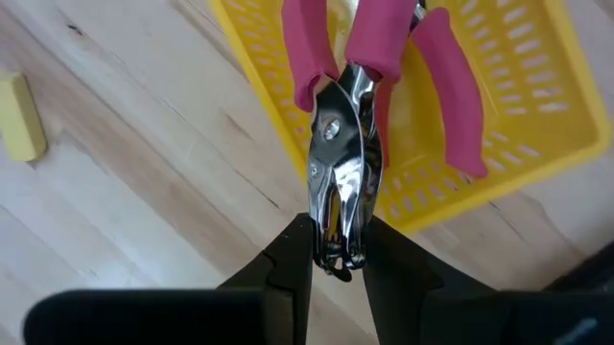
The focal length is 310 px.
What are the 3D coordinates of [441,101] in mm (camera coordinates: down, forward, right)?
(-31, 135, 58)

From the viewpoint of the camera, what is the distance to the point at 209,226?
0.215m

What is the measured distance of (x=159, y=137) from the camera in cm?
20.8

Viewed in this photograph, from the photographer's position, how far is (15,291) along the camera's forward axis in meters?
0.256

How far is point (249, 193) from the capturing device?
20.5cm

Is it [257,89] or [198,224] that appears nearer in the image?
[257,89]

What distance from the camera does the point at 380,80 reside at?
96mm

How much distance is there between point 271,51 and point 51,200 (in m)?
0.212

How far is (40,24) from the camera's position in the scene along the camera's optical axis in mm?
205

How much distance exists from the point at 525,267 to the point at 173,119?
239mm

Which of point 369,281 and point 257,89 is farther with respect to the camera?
point 257,89

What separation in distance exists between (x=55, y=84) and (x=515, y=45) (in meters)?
0.276

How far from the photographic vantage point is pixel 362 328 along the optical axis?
0.212m

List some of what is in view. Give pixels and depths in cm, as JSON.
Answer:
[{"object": "red handles", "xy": [451, 96], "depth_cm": 13.2}]

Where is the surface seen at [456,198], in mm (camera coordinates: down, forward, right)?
(11, 137, 66)

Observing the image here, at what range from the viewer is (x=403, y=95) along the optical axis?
6.93 inches

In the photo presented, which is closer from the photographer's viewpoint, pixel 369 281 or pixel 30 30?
pixel 369 281

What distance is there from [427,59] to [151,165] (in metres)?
0.183
